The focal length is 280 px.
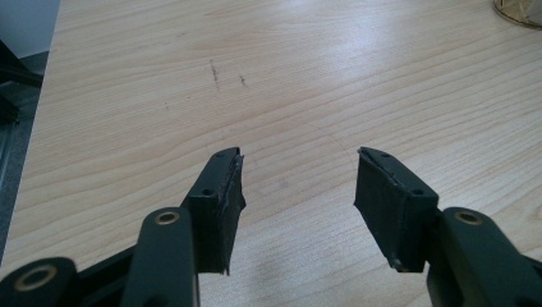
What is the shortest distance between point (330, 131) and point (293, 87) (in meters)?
0.051

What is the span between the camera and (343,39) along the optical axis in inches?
9.73

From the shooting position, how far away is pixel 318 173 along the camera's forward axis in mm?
171

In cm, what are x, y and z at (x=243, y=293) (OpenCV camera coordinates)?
(-1.4, 6.9, 13.7)

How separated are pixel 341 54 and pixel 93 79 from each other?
0.721 ft

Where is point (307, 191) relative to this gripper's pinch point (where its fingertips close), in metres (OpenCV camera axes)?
(0.012, 0.015, 0.052)

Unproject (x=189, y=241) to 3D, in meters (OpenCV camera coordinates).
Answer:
(-0.018, 0.019, 0.062)

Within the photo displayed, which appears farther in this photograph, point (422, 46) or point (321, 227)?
point (422, 46)

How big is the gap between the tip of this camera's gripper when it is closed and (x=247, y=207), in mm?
60

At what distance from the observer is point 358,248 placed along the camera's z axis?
0.144 metres

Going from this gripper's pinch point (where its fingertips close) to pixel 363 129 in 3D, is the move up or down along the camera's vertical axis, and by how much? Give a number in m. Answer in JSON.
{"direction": "up", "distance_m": 0.024}

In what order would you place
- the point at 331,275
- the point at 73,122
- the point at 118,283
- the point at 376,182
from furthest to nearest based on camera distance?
1. the point at 73,122
2. the point at 331,275
3. the point at 376,182
4. the point at 118,283

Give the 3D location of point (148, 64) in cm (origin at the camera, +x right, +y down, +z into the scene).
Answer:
(-11.2, -8.1, 25.2)

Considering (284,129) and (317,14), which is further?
(317,14)

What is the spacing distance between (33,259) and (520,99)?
325 millimetres

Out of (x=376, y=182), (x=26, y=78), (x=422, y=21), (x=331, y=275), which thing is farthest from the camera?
(x=26, y=78)

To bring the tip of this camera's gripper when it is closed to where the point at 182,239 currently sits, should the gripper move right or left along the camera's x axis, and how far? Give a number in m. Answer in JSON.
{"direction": "left", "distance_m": 0.030}

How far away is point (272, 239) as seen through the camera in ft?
0.494

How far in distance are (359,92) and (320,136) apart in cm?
5.2

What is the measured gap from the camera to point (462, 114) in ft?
0.616

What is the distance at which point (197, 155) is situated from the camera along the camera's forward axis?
18.8 cm

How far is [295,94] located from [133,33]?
0.193m

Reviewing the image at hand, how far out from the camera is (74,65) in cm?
26.2

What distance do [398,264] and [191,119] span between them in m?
0.171

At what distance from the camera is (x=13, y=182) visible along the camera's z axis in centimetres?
89.7

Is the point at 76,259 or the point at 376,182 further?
the point at 76,259

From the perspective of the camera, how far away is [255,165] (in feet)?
0.587
